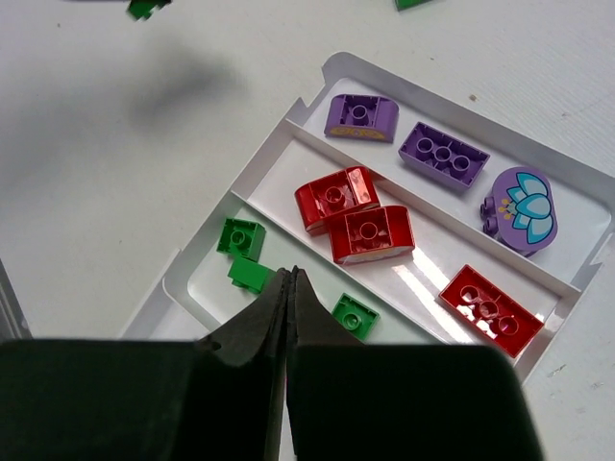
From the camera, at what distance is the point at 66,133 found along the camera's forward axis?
445 mm

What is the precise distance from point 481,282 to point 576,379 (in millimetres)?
93

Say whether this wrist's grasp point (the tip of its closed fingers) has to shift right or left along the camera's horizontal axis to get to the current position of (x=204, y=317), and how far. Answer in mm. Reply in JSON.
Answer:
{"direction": "left", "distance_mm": 84}

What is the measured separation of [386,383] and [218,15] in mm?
489

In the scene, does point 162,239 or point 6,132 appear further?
point 6,132

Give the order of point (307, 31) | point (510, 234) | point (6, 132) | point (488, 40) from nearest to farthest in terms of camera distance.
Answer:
point (510, 234) → point (488, 40) → point (307, 31) → point (6, 132)

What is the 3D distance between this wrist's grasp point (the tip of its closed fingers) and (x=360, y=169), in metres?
0.166

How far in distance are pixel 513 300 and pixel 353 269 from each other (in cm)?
12.1

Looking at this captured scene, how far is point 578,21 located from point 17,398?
1.433 ft

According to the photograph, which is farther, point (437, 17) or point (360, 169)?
point (437, 17)

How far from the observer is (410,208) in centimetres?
31.7

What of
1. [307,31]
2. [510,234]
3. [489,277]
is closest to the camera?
[510,234]

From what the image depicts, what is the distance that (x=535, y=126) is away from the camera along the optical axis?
0.310 m

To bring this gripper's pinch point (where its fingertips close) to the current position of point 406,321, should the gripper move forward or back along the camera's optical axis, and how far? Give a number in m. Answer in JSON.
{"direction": "forward", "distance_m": 0.146}

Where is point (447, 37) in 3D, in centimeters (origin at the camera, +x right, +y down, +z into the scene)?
(13.1, -18.6, 34.9)

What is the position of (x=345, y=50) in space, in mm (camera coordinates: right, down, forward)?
(38, -186, 374)

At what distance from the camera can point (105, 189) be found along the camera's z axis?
0.409m

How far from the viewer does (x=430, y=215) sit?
30.7 centimetres

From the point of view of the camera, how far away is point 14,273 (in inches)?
16.32

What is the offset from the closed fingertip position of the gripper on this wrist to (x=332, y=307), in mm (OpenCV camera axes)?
(26, 43, 164)

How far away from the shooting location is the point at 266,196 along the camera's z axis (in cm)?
35.3

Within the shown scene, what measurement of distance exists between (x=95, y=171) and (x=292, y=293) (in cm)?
39.4

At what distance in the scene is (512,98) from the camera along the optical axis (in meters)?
0.321

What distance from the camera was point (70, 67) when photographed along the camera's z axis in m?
0.471

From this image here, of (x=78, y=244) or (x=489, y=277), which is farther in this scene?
(x=78, y=244)

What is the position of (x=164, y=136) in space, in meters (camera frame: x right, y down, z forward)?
(-0.155, -0.108, 0.406)

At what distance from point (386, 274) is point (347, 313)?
0.049 m
